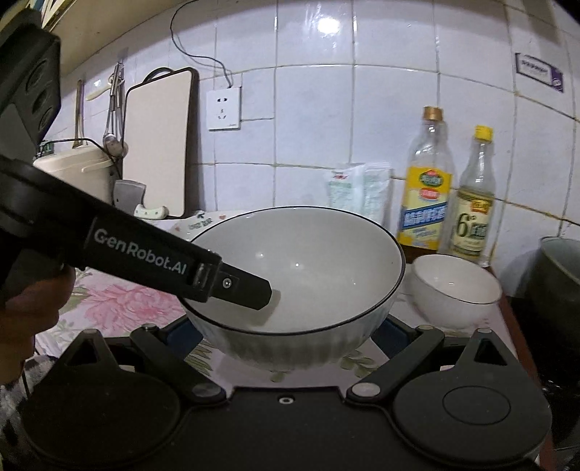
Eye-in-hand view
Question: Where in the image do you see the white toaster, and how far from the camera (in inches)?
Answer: white toaster not visible

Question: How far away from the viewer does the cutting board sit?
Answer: 23.0 in

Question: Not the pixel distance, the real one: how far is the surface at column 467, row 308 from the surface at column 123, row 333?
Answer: 14.6 in

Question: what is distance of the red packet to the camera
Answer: not visible

